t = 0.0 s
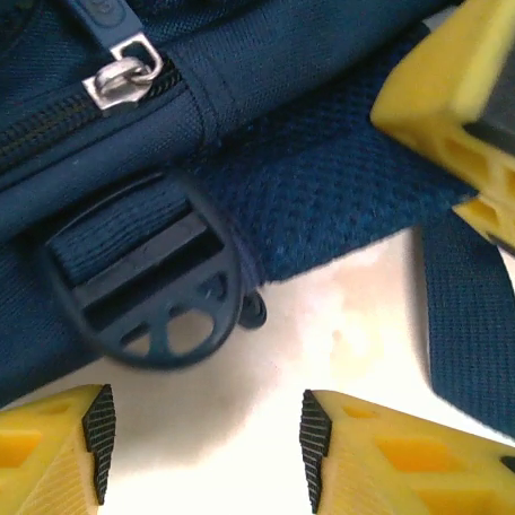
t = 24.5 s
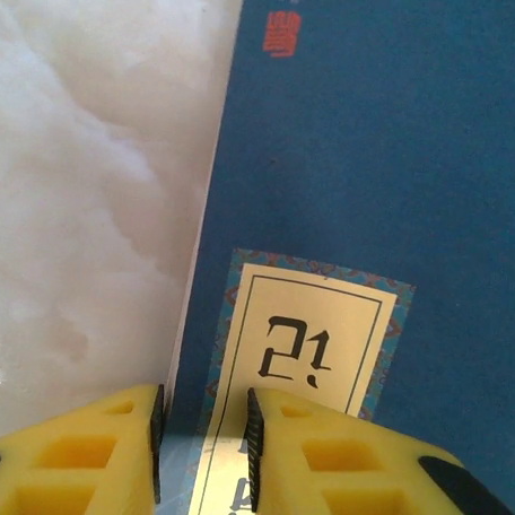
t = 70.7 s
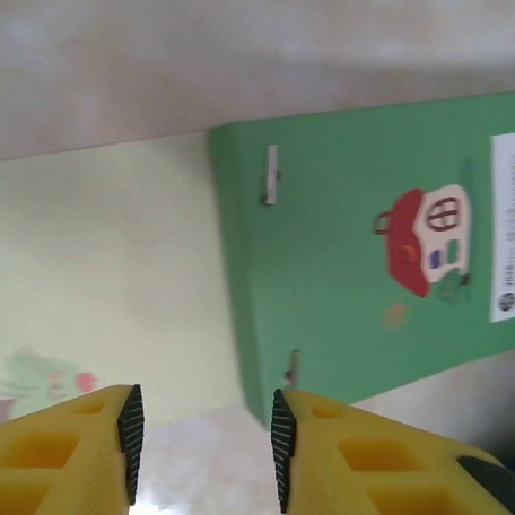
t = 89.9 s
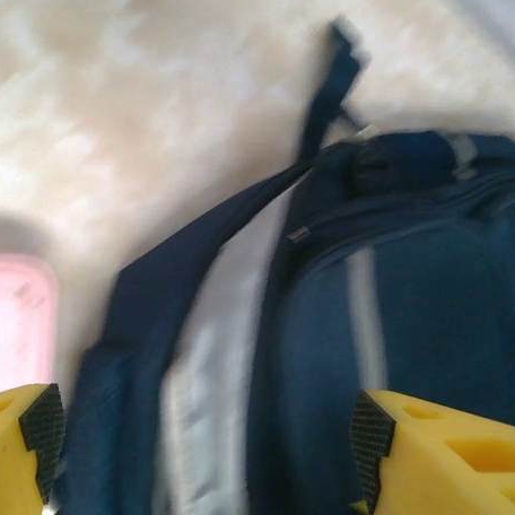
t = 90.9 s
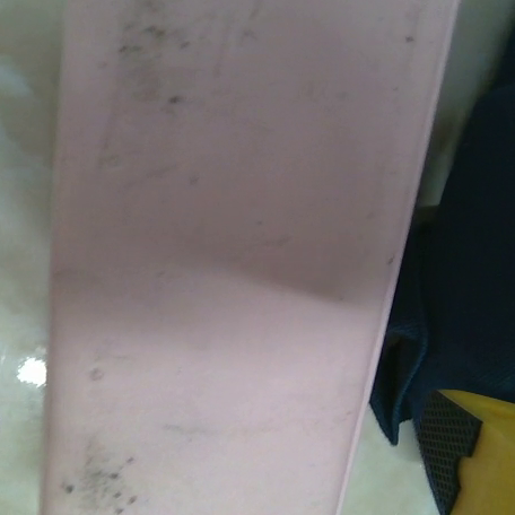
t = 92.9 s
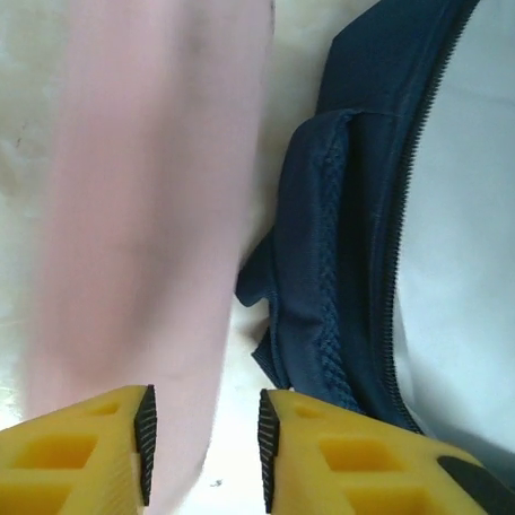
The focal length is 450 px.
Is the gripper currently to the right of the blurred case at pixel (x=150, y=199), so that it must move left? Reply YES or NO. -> YES
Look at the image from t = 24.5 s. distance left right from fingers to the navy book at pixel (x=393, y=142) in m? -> Estimate: 0.035 m right.
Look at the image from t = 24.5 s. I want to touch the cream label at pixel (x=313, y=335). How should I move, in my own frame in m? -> 0.021 m right, 0.016 m up and 0.004 m forward.
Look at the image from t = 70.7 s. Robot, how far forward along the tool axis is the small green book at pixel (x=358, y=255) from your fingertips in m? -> 0.049 m forward.
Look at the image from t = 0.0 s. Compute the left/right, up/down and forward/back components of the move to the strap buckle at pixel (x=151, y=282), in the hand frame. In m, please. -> I'd say 0.010 m left, 0.031 m up and 0.000 m back.
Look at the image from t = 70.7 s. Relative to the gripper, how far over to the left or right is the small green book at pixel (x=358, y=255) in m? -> For the small green book at pixel (x=358, y=255): 0.045 m right.
